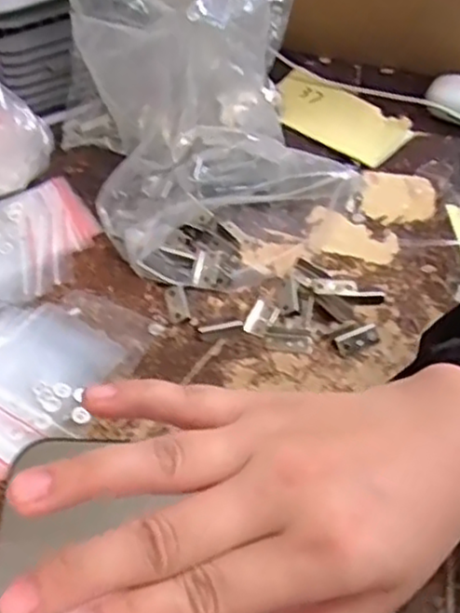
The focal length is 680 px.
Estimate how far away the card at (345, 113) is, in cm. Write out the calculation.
Opposite edges: (277, 84), (408, 141)
Physical size ≈ 12.8 cm
Apparent size = √((408 - 277)² + (141 - 84)²) = 143 px
Depth = focal length · physical size / apparent size = 680 · 12.8 / 143 = 60.9 cm
